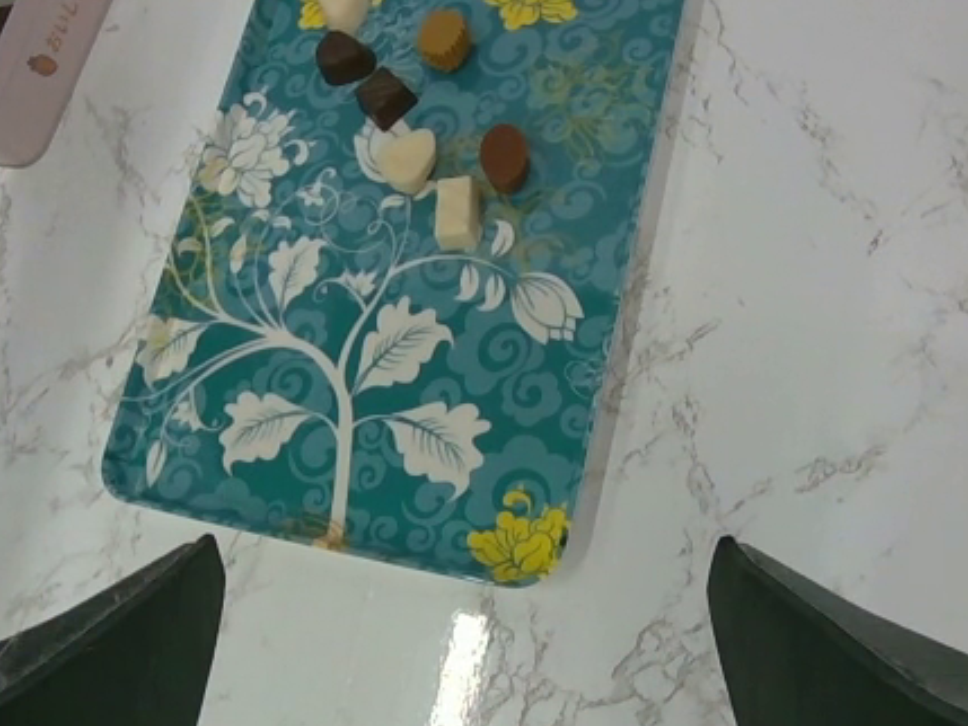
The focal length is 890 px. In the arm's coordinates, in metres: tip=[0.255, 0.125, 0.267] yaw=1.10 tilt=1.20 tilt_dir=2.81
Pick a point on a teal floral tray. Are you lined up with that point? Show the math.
Teal floral tray: pixel (373, 393)
Where the gripper would land if lowered straight down: (657, 664)
Offset right in the picture ≈ -0.134 m
Offset up in the picture ≈ 0.138 m
Picture right, in the arm's axes = (cos(yaw), sin(yaw)) = (cos(1.10), sin(1.10)) = (0.454, 0.891)
Picture up, in the arm's axes = (-sin(yaw), cos(yaw)) = (-0.891, 0.454)
Move = offset right * picture right + offset up * picture up = -0.134 * (0.454, 0.891) + 0.138 * (-0.891, 0.454) = (-0.184, -0.057) m
New position = tip + move = (0.255, 0.125) + (-0.184, -0.057) = (0.071, 0.068) m
Length of the move = sqrt((-0.184)^2 + (-0.057)^2) = 0.193 m
Lined up (within 0.02 m)? 0.193 >= 0.02, so no
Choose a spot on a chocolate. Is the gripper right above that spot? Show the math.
Chocolate: pixel (344, 62)
Where the gripper would land if lowered straight down: (657, 664)
Offset right in the picture ≈ -0.150 m
Offset up in the picture ≈ 0.337 m
Picture right, in the arm's axes = (cos(yaw), sin(yaw)) = (cos(1.10), sin(1.10)) = (0.454, 0.891)
Picture up, in the arm's axes = (-sin(yaw), cos(yaw)) = (-0.891, 0.454)
Move = offset right * picture right + offset up * picture up = -0.150 * (0.454, 0.891) + 0.337 * (-0.891, 0.454) = (-0.368, 0.019) m
New position = tip + move = (0.255, 0.125) + (-0.368, 0.019) = (-0.113, 0.144) m
Length of the move = sqrt((-0.368)^2 + 0.019^2) = 0.368 m
Lined up (within 0.02 m)? 0.368 >= 0.02, so no
